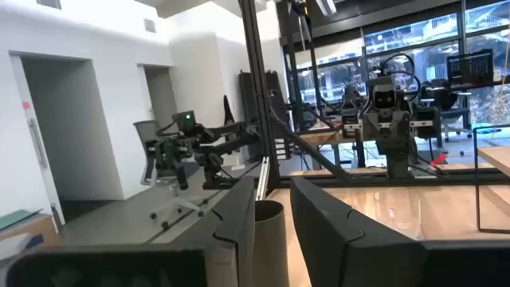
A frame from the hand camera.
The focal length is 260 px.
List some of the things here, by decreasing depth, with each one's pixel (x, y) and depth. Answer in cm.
- gray office chair: [449, 117], 361.7 cm
- cardboard box: [41, 225], 243.2 cm

